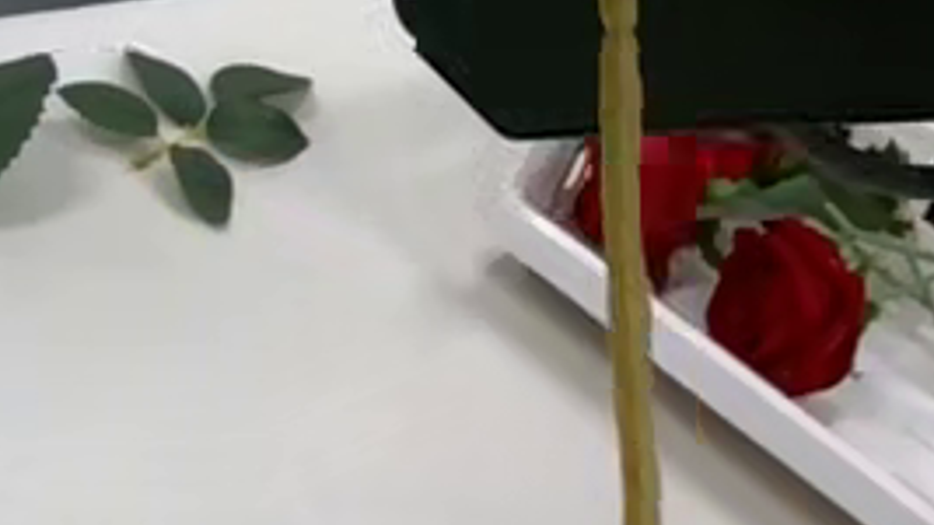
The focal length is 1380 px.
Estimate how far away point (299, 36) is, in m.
0.754
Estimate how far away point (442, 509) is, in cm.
49.9
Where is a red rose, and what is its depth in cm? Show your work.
Location: (788, 306)
Edges: (723, 278), (859, 333)
Size in the image = √((859 − 723)² + (333 − 278)²) = 147 px
Actual size ≈ 6.9 cm
Depth = focal length × actual size / size in the image = 1380 × 6.9 / 147 = 64.8 cm
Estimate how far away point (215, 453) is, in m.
0.466
